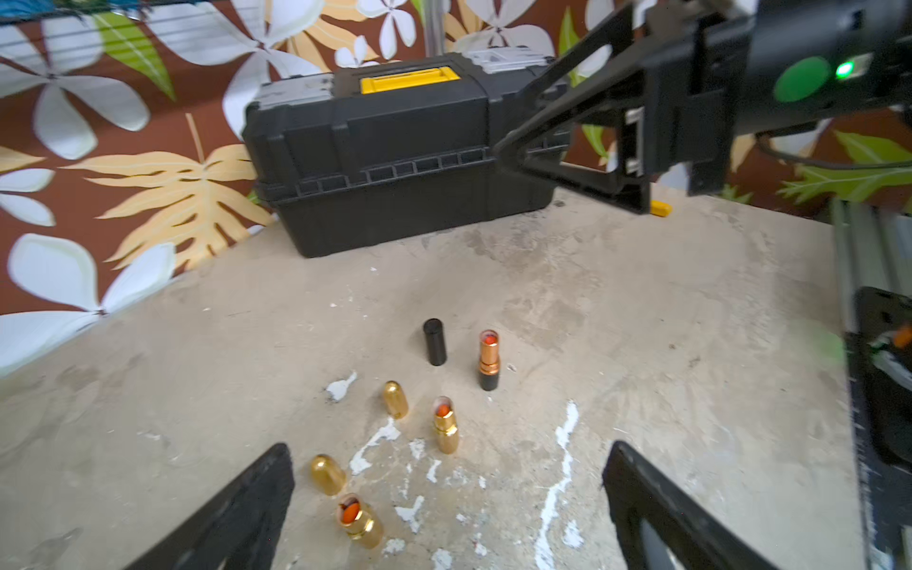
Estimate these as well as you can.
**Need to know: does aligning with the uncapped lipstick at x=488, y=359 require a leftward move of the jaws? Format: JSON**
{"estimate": false}

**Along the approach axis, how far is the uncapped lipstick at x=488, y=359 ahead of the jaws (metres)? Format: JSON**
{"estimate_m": 0.154}

